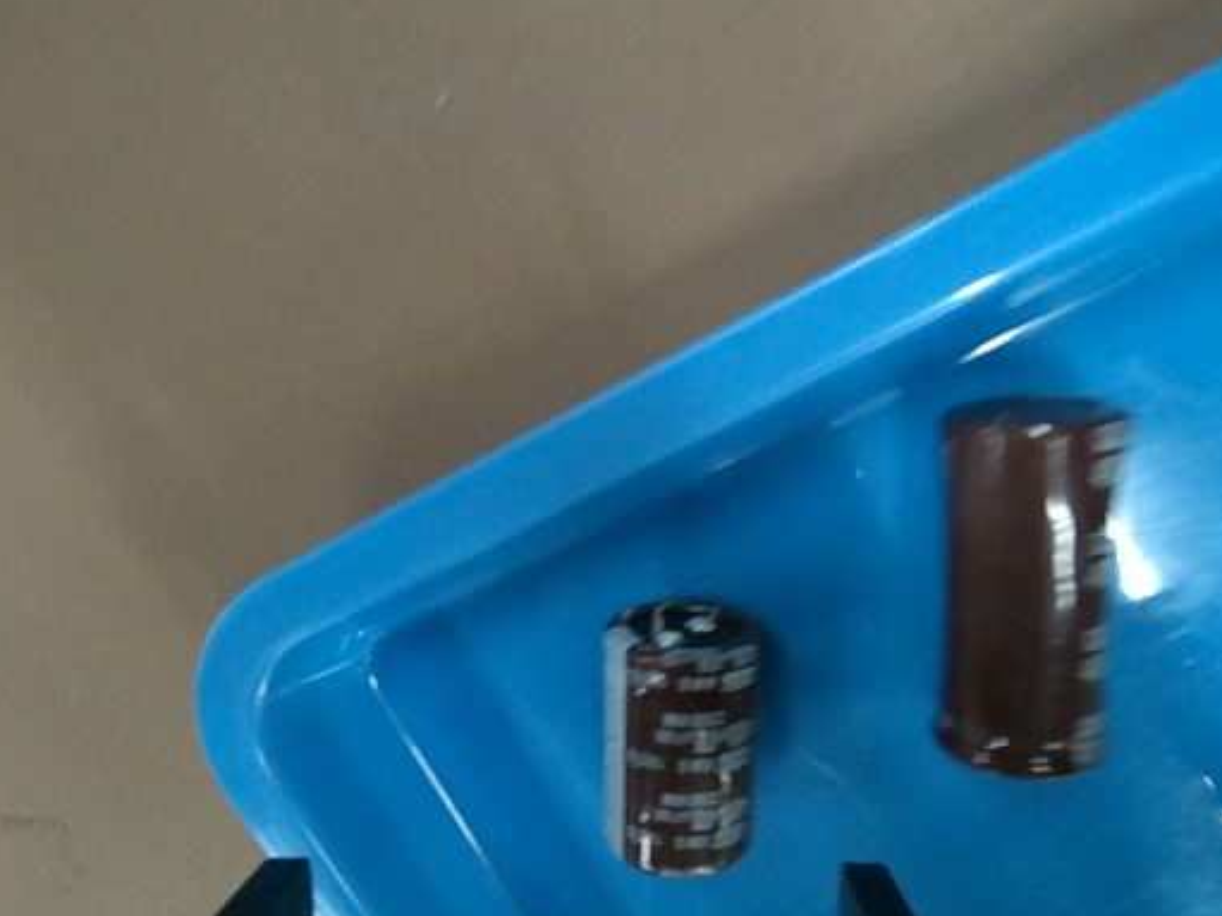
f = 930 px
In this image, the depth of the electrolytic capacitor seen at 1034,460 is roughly 14 cm.
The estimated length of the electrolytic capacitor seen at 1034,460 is 6 cm.
